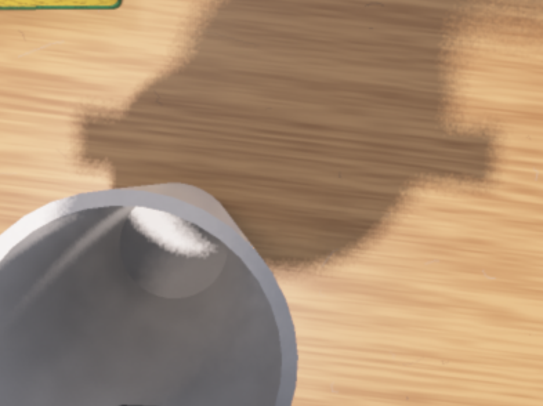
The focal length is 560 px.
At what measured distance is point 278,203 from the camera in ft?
0.686

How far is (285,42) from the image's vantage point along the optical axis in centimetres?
20.1

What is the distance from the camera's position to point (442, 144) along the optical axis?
0.211 m

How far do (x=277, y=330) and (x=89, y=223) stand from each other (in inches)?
2.59

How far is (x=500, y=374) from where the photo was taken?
225mm

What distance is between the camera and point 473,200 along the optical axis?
215 mm

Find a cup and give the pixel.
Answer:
(125, 336)

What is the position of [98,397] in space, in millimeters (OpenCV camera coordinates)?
(-43, 49, 137)

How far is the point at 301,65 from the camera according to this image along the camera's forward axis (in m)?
0.203

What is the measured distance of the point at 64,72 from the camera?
196 millimetres

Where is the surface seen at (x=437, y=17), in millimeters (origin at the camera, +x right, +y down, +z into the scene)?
(57, -65, 204)

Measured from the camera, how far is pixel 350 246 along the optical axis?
0.213m
